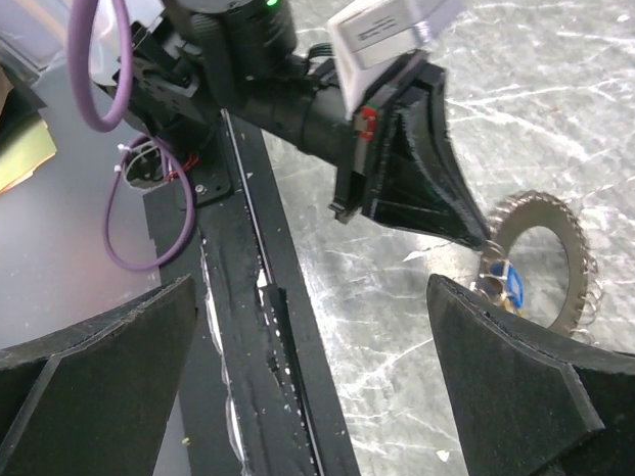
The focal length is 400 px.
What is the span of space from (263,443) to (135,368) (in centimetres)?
31.0

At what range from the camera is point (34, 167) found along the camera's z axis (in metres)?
0.570

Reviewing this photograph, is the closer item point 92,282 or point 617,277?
point 617,277

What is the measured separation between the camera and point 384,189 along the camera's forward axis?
26.7 cm

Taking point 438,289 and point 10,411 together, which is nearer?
point 10,411

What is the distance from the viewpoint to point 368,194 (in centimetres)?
26.9

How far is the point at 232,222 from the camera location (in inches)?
18.26

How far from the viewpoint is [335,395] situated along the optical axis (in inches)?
14.70

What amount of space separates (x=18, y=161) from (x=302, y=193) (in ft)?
1.432

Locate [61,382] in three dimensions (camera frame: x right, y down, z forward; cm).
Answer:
(-4.8, 2.7, 7.5)

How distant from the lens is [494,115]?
434 millimetres

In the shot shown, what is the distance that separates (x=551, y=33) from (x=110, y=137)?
1.890 feet

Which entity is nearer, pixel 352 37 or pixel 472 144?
pixel 352 37

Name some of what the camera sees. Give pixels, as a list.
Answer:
- keyring [562,251]

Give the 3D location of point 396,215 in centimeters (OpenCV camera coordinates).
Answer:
(5.6, -1.6, 28.4)

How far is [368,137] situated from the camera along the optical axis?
22.3 cm

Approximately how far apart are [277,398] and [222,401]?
0.056 meters

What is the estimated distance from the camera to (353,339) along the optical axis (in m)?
0.387
